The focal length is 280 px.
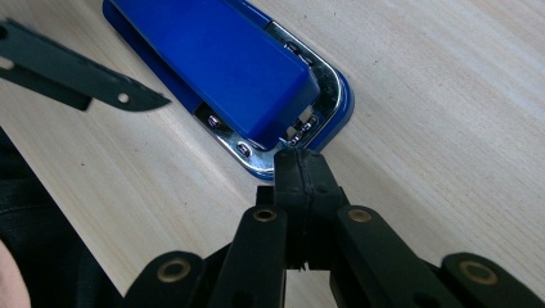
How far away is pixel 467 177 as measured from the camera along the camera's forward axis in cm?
11.0

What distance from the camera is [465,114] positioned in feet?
0.367

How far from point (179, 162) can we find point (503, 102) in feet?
0.469

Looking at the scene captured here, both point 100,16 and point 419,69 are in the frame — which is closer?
point 419,69

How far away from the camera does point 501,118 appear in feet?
0.357

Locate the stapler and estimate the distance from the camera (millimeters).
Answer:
(225, 71), 72 millimeters

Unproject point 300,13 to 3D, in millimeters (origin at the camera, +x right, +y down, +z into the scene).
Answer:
(13, -66, 130)

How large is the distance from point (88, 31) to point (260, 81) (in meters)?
0.145

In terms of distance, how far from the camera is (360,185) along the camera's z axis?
0.392ft

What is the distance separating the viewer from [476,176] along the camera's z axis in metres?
0.110

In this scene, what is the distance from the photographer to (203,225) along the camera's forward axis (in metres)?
0.135

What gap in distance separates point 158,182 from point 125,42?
7.9cm

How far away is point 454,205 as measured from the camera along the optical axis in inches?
4.37

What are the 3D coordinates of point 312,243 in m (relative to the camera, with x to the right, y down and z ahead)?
(0.010, 0.022, 0.068)

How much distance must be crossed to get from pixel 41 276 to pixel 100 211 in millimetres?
83

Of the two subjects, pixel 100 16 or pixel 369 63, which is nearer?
pixel 369 63

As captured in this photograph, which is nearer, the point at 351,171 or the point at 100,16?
the point at 351,171

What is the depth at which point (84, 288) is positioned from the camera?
0.190 metres
